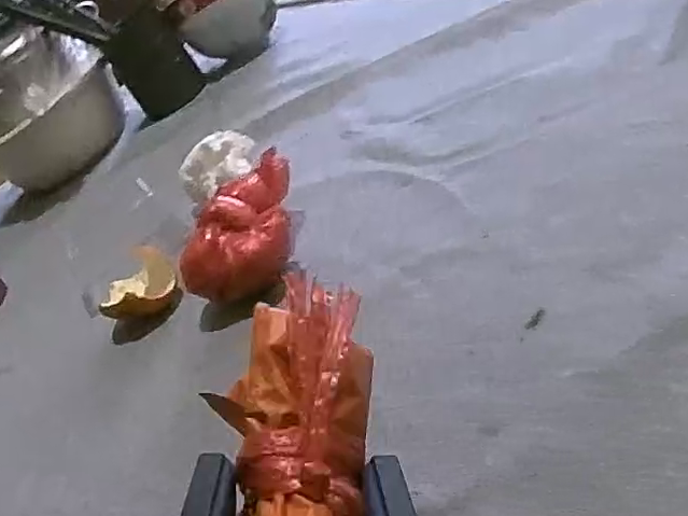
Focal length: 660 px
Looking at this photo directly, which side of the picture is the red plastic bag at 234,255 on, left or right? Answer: left
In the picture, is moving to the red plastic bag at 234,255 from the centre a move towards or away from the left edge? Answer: towards
